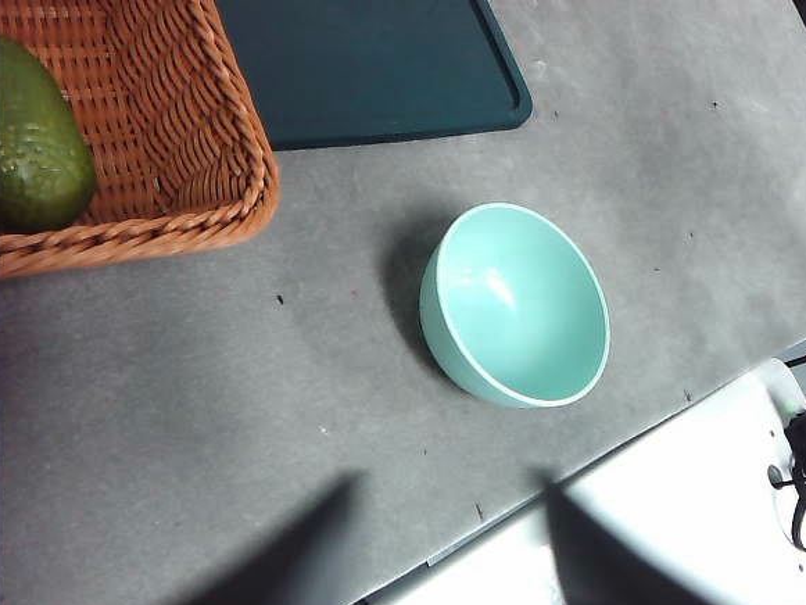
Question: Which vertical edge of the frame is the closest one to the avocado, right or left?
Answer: left

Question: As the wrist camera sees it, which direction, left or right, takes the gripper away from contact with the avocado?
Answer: right

